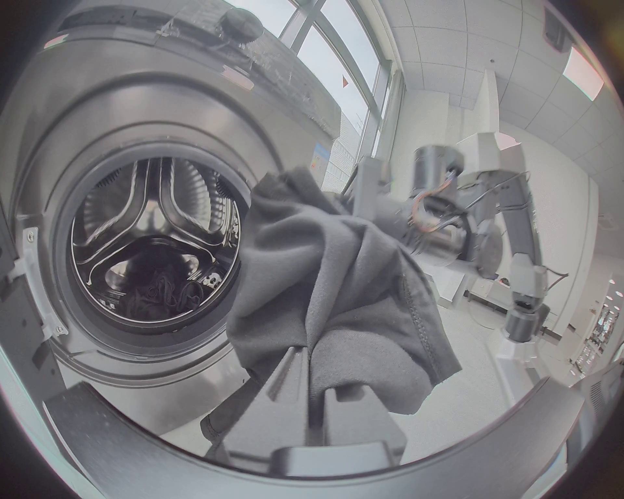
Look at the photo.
distance from the spot at (321,172) to the spot at (199,209) in inches?
14.6 in
depth check: the spot at (246,176) beyond the spot at (211,349)?
no
Estimate how far from the lens the spot at (205,271) is. (in inches)
20.6 in
how far away is the spot at (241,172) from the camera in this shot
(in inches)
8.7 in
